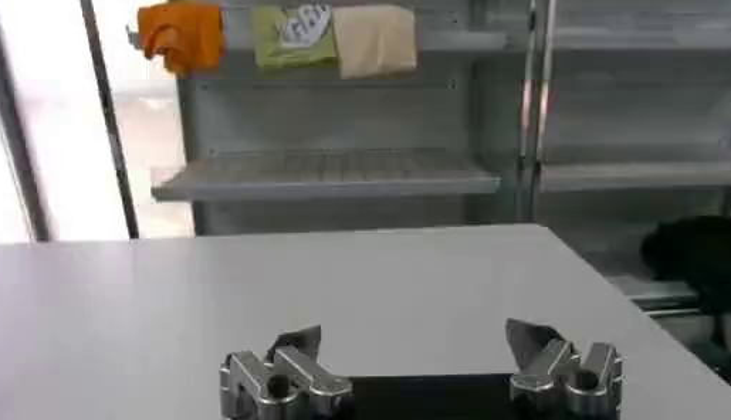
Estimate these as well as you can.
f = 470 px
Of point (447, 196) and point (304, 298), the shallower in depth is point (304, 298).
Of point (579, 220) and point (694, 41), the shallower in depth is point (694, 41).
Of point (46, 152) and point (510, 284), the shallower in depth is point (510, 284).
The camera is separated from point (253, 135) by 1.6m.
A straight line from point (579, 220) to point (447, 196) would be 0.5m long.
